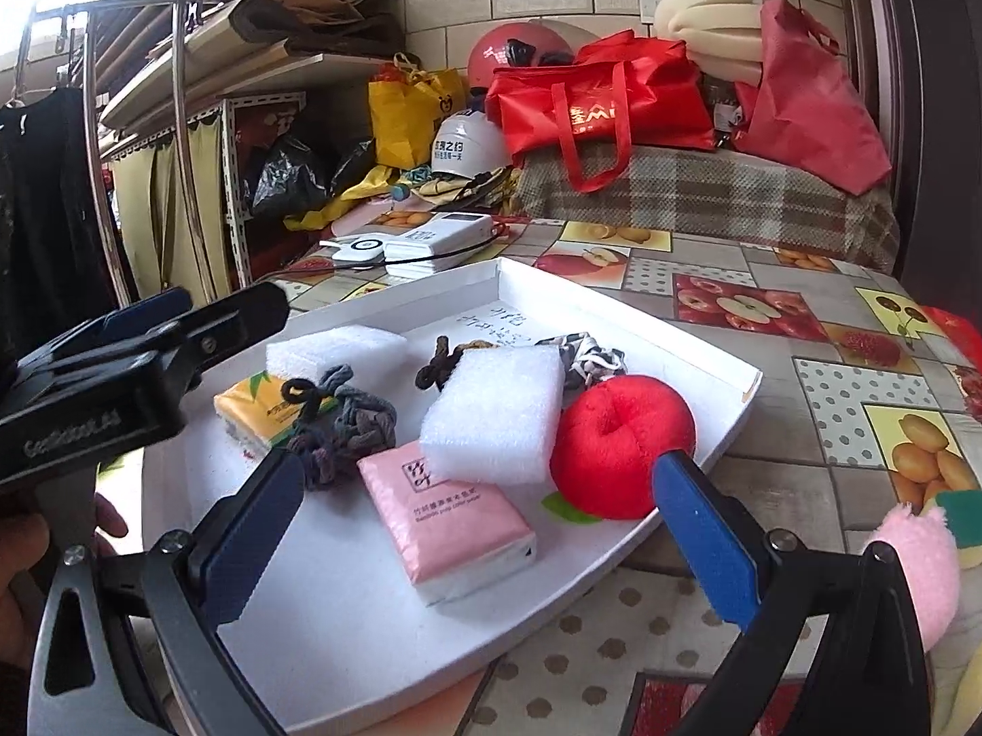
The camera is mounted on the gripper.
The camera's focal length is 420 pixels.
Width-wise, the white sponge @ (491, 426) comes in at 5.4 centimetres.
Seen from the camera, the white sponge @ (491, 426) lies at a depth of 16.1 centimetres.
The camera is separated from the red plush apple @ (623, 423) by 16.5 centimetres.
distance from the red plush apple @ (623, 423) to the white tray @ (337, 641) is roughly 14.7 centimetres
